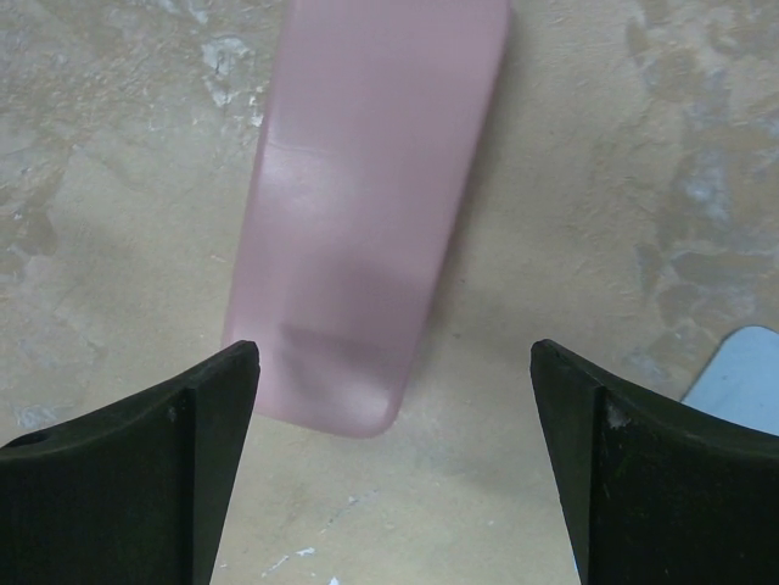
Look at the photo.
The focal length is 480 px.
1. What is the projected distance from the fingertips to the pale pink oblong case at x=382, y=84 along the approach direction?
around 2.5 inches
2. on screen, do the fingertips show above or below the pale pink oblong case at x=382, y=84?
below
